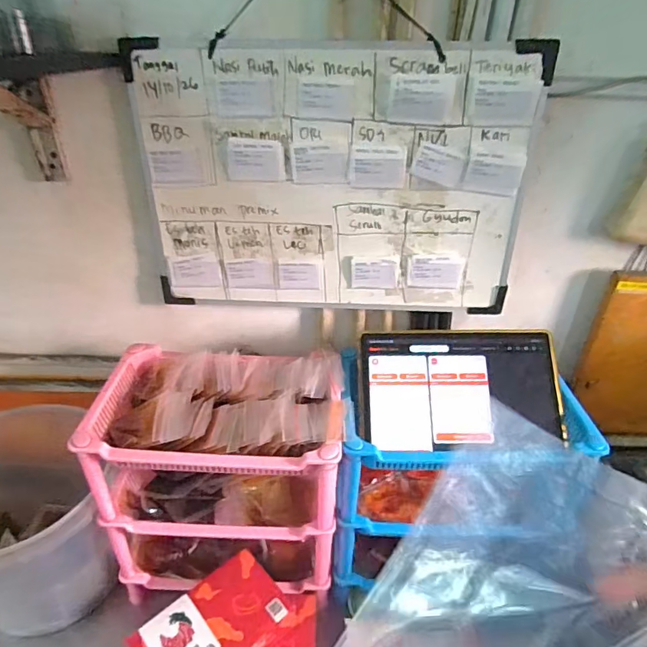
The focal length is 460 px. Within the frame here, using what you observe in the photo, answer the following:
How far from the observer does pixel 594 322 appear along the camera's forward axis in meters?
0.719

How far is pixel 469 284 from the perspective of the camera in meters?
0.650

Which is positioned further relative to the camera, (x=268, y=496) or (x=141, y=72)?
(x=268, y=496)

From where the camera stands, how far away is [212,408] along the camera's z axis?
1.919 ft

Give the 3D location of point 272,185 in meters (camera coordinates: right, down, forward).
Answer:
(-0.066, -0.178, 0.597)

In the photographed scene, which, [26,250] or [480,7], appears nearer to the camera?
[480,7]

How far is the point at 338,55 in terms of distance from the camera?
523mm

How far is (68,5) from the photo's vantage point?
19.96 inches

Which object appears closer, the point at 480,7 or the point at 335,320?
the point at 480,7

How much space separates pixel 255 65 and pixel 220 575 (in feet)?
2.141

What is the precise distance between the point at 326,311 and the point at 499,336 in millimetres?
251

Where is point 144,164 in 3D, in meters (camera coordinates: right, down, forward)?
(-0.229, -0.202, 0.590)

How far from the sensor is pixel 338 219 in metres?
0.620

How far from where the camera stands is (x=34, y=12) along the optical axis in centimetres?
43.1

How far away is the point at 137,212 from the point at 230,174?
0.146 metres

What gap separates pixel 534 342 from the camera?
61.9cm

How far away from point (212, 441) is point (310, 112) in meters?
0.406

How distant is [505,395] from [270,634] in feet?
1.392

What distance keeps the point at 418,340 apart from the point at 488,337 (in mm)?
96

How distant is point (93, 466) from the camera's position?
1.798ft

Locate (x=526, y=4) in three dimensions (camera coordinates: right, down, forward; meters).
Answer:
(0.228, -0.359, 0.521)
